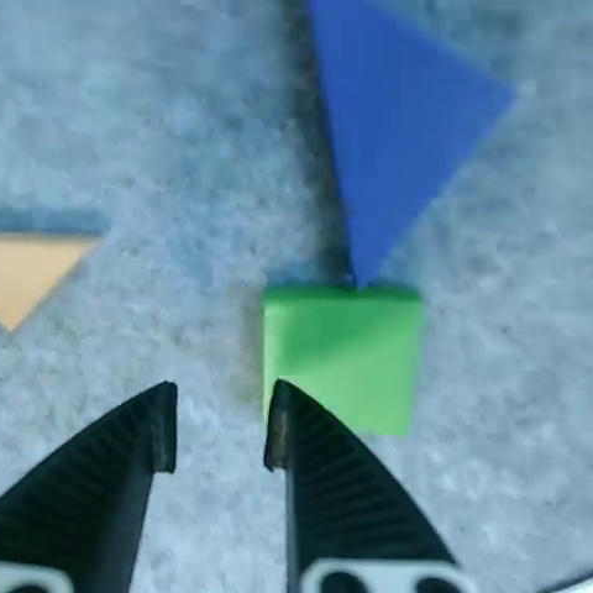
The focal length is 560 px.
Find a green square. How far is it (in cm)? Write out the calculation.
Position in the image: (342, 360)
Edges: (264, 357), (418, 362)
Size in the image = √((418 - 264)² + (362 - 357)²) = 154 px
Actual size ≈ 3.5 cm
Depth = focal length · actual size / size in the image = 560 · 3.5 / 154 = 12.7 cm
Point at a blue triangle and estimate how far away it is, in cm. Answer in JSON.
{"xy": [399, 120], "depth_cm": 11.2}
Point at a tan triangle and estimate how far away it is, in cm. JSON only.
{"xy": [6, 267], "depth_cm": 13.4}
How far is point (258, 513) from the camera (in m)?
0.16
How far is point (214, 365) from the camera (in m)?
0.15
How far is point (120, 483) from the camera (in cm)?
9.4
